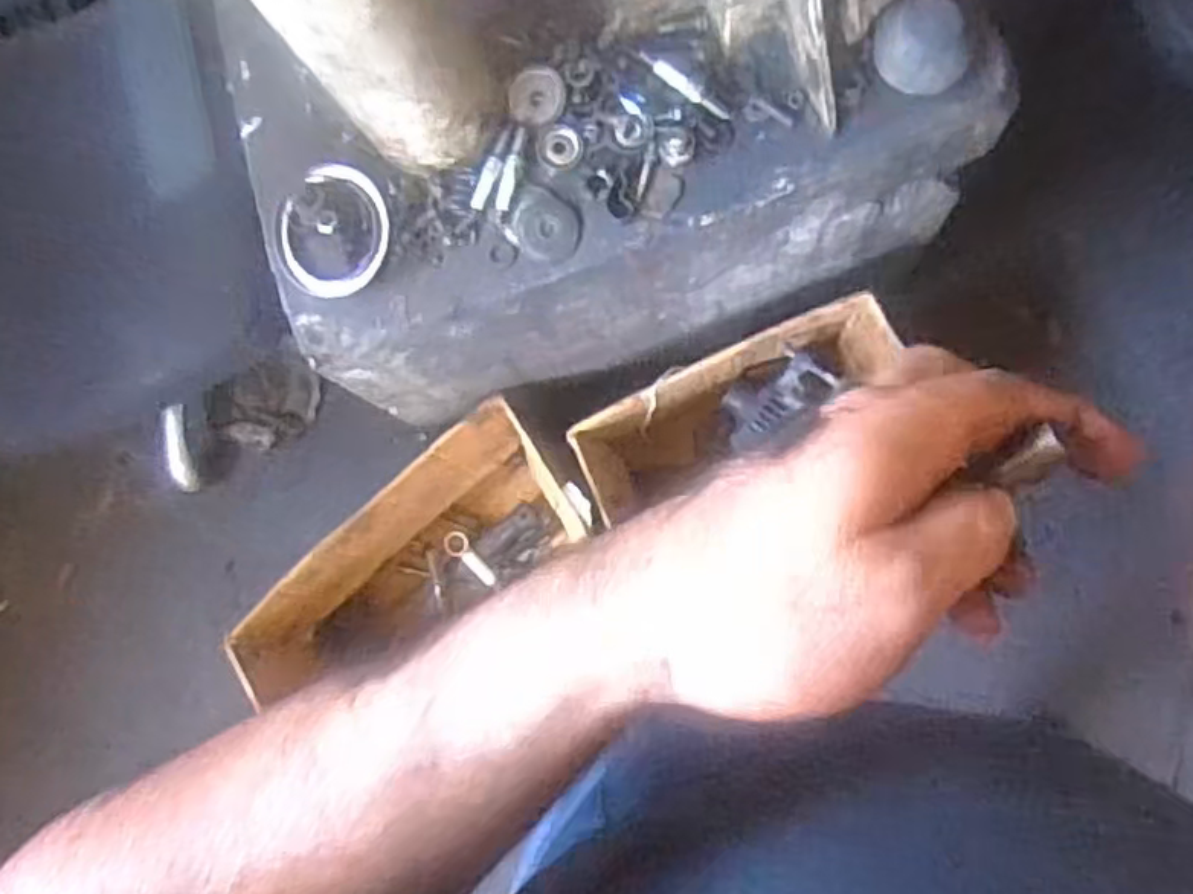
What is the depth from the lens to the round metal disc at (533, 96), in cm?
76.5
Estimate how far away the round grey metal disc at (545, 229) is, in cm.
77.3
